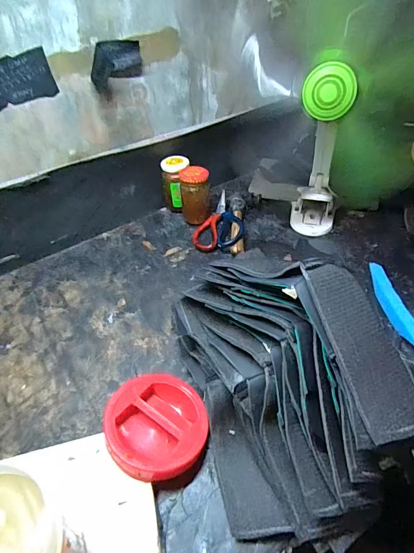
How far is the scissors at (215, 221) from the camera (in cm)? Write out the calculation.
Opposite edges: (226, 196), (193, 244)
True span parallel to the image plane: about 12.2 cm
Span in pixels = sqrt((226 - 193)^2 + (244 - 196)^2) = 58 px
Focal length: about 350 px
Depth = focal length * true span / span in pixels = 350 * 12.2 / 58 = 73.6 cm
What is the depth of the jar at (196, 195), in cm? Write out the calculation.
Opposite edges: (193, 165), (195, 225)
True span parallel to the image plane: about 12.4 cm
Span in pixels = sqrt((195 - 193)^2 + (225 - 165)^2) = 60 px
Depth = focal length * true span / span in pixels = 350 * 12.4 / 60 = 72.3 cm
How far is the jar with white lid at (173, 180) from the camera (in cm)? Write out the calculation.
Opposite edges: (181, 155), (171, 210)
True span parallel to the image plane: about 12.3 cm
Span in pixels = sqrt((181 - 171)^2 + (210 - 155)^2) = 56 px
Depth = focal length * true span / span in pixels = 350 * 12.3 / 56 = 76.9 cm
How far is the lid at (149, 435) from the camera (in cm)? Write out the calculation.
Opposite edges: (154, 373), (154, 483)
True span parallel to the image plane: about 13.1 cm
Span in pixels = 483 - 373 = 110 px
Depth = focal length * true span / span in pixels = 350 * 13.1 / 110 = 41.7 cm
